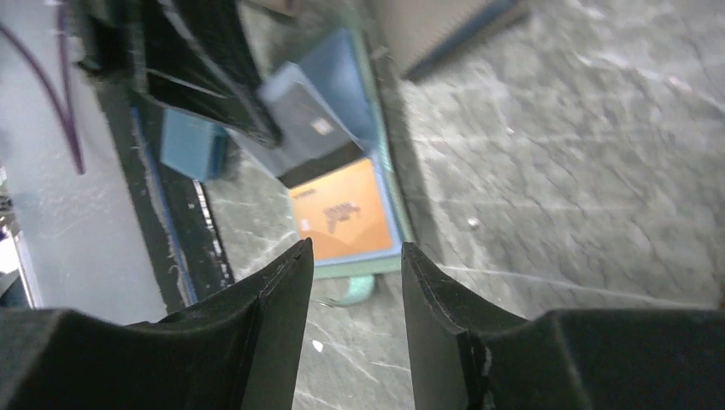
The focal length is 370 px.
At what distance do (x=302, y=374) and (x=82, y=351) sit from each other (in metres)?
0.298

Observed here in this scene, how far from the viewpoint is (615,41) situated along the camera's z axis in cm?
16.6

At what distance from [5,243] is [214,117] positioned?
819 millimetres

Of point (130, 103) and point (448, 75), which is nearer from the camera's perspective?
point (448, 75)

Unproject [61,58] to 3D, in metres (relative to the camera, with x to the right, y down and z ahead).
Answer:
(-0.377, -0.178, 0.450)

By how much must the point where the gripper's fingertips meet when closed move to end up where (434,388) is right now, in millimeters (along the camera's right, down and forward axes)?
(18, 17, -78)

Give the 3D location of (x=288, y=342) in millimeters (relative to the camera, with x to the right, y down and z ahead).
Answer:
(-23, 39, 105)

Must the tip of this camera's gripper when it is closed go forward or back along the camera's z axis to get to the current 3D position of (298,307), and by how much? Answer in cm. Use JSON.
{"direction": "back", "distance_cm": 3.0}

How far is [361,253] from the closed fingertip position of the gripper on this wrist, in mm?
87

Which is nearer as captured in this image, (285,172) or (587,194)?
(587,194)

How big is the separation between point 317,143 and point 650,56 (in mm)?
168

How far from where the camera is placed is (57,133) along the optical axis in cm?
48.8

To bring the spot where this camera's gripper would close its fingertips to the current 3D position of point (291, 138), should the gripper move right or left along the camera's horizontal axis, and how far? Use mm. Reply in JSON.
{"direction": "left", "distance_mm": 42}

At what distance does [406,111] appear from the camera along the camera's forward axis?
224 millimetres

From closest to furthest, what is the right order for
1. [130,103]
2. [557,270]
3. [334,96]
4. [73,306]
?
[557,270] < [334,96] < [130,103] < [73,306]

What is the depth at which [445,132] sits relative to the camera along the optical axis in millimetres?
214

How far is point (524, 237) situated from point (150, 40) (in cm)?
21.8

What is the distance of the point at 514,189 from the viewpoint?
0.197 meters

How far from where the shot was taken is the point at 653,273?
170mm

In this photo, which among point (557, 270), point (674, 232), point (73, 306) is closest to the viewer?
point (674, 232)

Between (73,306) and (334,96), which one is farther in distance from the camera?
(73,306)

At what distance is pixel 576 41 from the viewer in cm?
17.4

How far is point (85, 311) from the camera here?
0.518 m

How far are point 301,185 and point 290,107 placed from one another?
0.060 meters

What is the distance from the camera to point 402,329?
24.7 centimetres

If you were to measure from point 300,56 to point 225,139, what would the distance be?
104 mm

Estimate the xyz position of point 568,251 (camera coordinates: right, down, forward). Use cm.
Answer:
(10.2, 2.5, 18.8)
